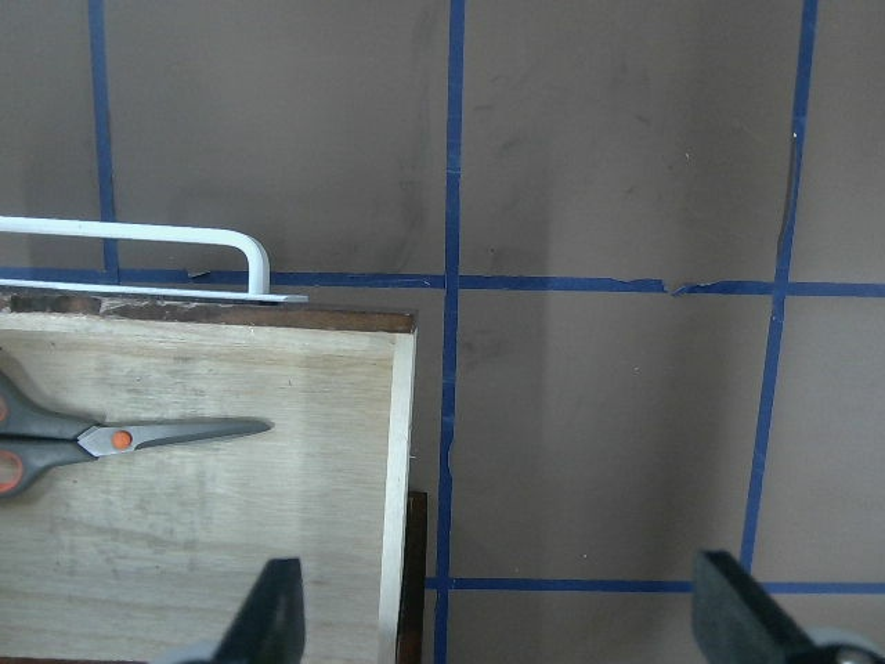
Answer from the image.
**I'm aiming for the handle at pixel (25, 459): left or right from here?**
left

**In this picture, how far from the camera is the handle at pixel (25, 459), in centimeters?**
34.1

